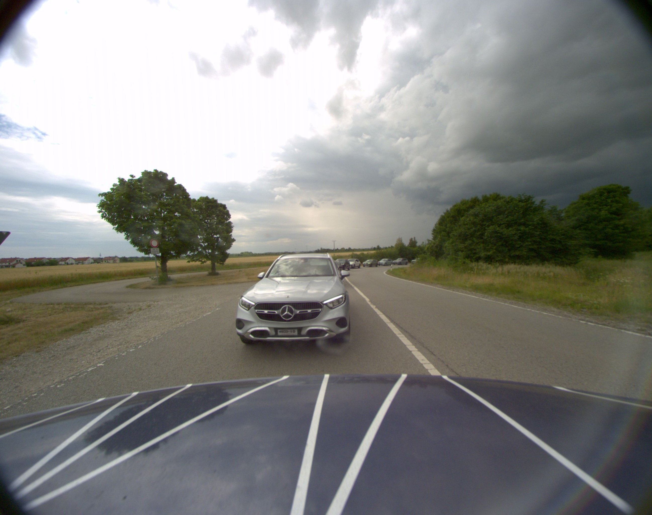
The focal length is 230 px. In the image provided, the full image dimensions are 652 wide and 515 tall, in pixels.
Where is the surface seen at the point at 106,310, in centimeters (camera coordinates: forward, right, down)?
(907, -876, 198)

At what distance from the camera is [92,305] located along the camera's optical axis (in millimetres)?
10064

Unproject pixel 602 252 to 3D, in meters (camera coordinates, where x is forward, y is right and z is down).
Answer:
(32.35, 38.89, -1.05)

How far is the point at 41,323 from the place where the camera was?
718 centimetres

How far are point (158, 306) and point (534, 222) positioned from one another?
79.5 ft

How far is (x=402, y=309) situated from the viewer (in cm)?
713

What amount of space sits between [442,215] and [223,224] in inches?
1075

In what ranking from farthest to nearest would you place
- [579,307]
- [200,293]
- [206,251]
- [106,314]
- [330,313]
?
[206,251]
[200,293]
[106,314]
[579,307]
[330,313]

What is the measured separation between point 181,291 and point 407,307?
41.0 ft

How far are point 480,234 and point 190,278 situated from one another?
86.2 ft

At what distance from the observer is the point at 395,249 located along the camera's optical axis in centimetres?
6804

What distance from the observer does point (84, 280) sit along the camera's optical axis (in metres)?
21.7

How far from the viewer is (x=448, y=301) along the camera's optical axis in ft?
27.2

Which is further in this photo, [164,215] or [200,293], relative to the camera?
[164,215]

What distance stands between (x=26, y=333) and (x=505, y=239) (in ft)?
81.5

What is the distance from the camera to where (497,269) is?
641 inches

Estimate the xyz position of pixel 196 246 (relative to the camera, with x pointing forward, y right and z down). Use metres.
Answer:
(21.67, -12.39, -1.32)

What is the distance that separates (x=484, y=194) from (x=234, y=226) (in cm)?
3032

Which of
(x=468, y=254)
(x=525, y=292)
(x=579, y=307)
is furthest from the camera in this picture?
(x=468, y=254)

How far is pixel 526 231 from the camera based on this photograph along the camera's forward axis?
16996mm

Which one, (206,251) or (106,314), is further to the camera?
(206,251)

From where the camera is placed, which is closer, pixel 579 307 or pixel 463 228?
pixel 579 307

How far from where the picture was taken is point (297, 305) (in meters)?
3.35
